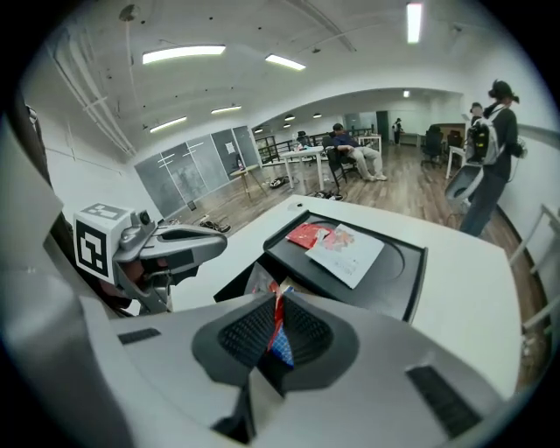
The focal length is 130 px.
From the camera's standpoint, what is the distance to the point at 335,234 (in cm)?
20.8

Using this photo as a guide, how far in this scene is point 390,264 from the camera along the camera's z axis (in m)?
0.147

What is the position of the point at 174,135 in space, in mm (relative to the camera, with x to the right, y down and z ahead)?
(-3826, -3268, 3374)

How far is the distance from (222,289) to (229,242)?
232 millimetres

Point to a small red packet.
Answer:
(278, 318)

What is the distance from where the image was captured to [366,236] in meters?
0.194

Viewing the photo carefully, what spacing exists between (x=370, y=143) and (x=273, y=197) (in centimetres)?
351.9

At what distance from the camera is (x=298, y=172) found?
3624 millimetres

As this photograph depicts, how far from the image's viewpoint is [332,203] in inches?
17.85

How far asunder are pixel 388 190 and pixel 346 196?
2.495 feet

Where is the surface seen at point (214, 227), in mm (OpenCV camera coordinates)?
(-1128, 12, 2091)

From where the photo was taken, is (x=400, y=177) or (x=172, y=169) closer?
(x=400, y=177)

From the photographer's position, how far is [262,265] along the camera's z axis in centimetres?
25.1

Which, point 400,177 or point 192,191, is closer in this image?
point 400,177

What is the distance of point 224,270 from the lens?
0.321m

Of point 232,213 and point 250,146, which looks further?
point 250,146

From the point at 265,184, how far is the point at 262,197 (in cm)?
88.4

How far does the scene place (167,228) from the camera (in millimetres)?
157
